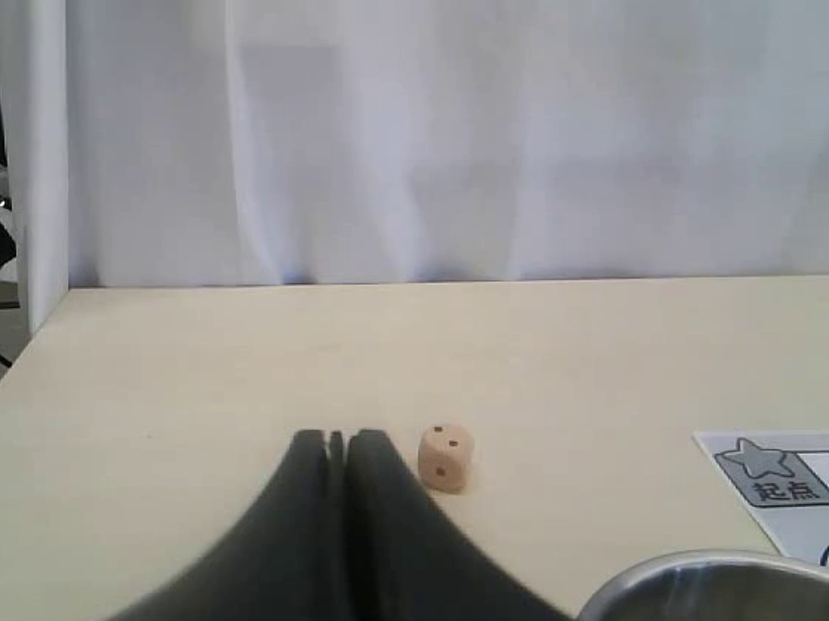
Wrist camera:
Q1. Is the die more than 1 cm wide, edge to edge?
Options: Yes | No
A1. Yes

